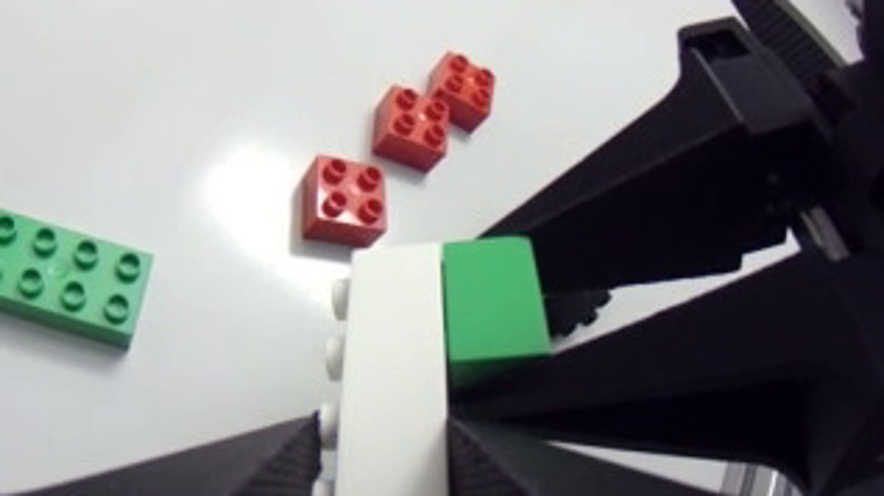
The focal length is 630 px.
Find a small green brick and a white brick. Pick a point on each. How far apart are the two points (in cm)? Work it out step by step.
Small green brick: at (494, 316), depth ≈ 12.3 cm
White brick: at (391, 411), depth ≈ 11.8 cm
Offset in the image plane ≈ 2.7 cm
Depth offset = 12.3 − 11.8 = 0.5 cm
Straight-line distance = √(offset in the image plane² + depth offset²) = √(2.7² + 0.5²) = 2.7 cm
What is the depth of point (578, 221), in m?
0.13
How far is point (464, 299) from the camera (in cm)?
12.8
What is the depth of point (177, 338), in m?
0.23
